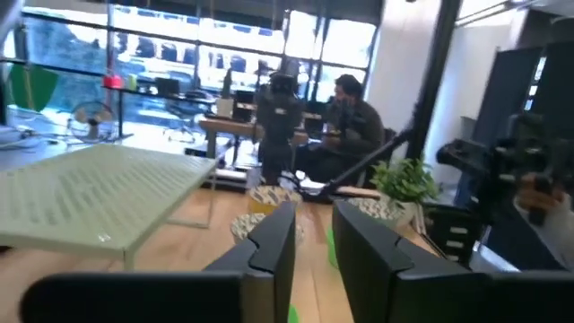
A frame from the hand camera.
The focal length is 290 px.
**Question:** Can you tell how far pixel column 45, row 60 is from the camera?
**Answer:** Maybe 3.613 m.

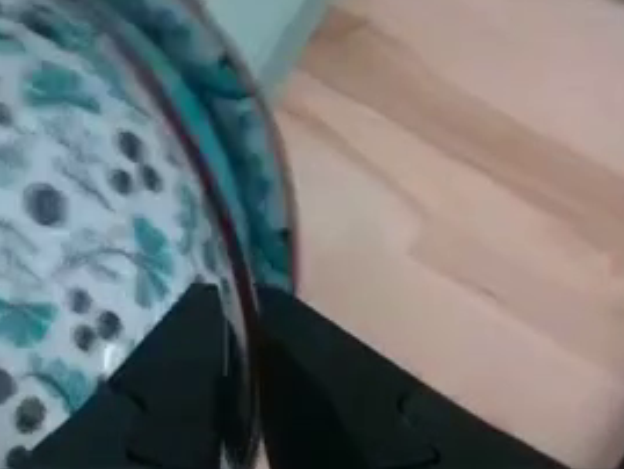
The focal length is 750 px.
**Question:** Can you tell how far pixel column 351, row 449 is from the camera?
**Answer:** Maybe 0.070 m.

